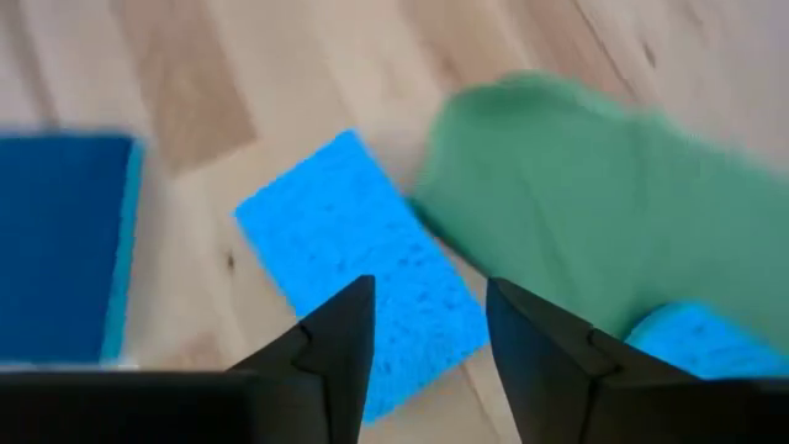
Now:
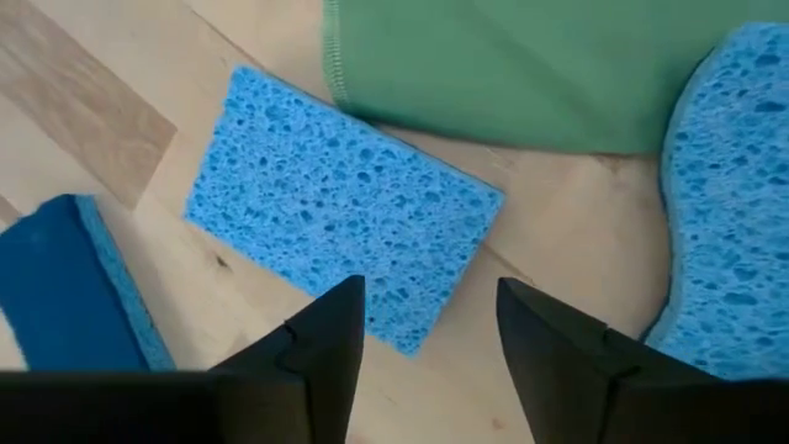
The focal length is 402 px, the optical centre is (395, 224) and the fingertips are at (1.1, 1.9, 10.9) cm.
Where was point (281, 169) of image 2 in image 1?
[340, 221]
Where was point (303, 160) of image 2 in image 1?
[362, 224]
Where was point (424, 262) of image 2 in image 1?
[417, 352]
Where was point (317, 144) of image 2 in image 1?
[379, 218]
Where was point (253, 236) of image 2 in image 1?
[285, 259]
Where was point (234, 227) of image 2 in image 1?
[272, 244]
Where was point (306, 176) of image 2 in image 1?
[357, 237]
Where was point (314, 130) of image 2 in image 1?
[384, 207]
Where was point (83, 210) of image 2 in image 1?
[132, 152]
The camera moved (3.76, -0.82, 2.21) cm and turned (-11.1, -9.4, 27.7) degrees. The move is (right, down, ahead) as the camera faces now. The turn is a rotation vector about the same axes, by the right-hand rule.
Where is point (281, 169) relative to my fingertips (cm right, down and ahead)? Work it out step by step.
Match in image 1: (340, 221)
Lens distortion: small
With the camera's turn undone = (340, 221) rotated by (11.1, 9.4, -27.7) degrees = (390, 156)
Disparity in x = 390 - 281 = 109 px
Pixels from centre = 390 - 395 = -5 px
Depth = (focal length * move right - pixels from centre * move ahead) / disparity = (402 * 3.76 - (-5) * 2.21) / 109 = (1511.52 - (-11.05)) / 109 = 1522.57 / 109 = 14.0 cm
Right of the camera = (x - centre x) * depth / focal length = (281 - 395) * 14.0 / 402 = -4.0 cm
Down from the camera = (y - centre y) * depth / focal length = (169 - 224) * 14.0 / 402 = -1.9 cm
Offset = (right, down, depth) - fingertips = (-4.0, -1.9, 14.0) - (1.1, 1.9, 10.9) = (-5.1, -3.8, 3.1) cm
If I closed now, would that point be between the fingertips? no
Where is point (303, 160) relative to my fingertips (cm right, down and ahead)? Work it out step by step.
Match in image 1: (362, 224)
Lens distortion: small
With the camera's turn undone = (362, 224) rotated by (11.1, 9.4, -27.7) degrees = (411, 148)
Disparity in x = 411 - 303 = 108 px
Pixels from centre = 411 - 395 = 16 px
Depth = (focal length * move right - pixels from centre * move ahead) / disparity = (402 * 3.76 - 16 * 2.21) / 108 = (1511.52 - 35.36) / 108 = 1476.16 / 108 = 13.7 cm
Right of the camera = (x - centre x) * depth / focal length = (303 - 395) * 13.7 / 402 = -3.1 cm
Down from the camera = (y - centre y) * depth / focal length = (160 - 224) * 13.7 / 402 = -2.2 cm
Offset = (right, down, depth) - fingertips = (-3.1, -2.2, 13.7) - (1.1, 1.9, 10.9) = (-4.2, -4.1, 2.8) cm
If I closed now, would that point be between the fingertips? no
